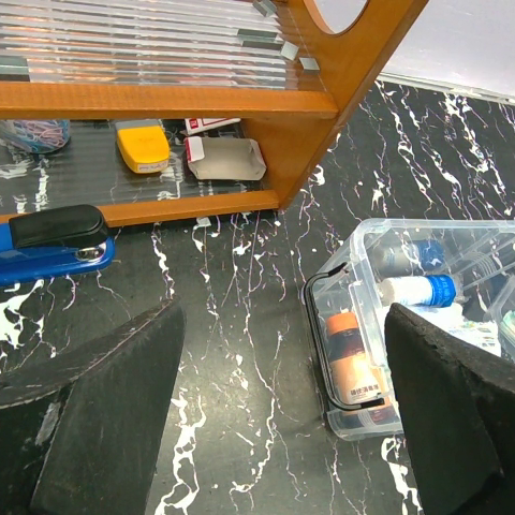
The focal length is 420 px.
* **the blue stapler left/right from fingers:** Left by 16.6 cm
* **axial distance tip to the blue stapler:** 13.1 cm
